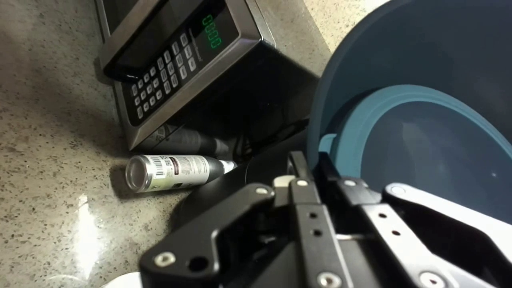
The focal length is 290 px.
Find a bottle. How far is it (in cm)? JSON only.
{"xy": [155, 172], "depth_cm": 40.5}
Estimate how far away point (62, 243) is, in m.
0.326
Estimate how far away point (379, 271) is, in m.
0.083
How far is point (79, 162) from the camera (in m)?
0.384
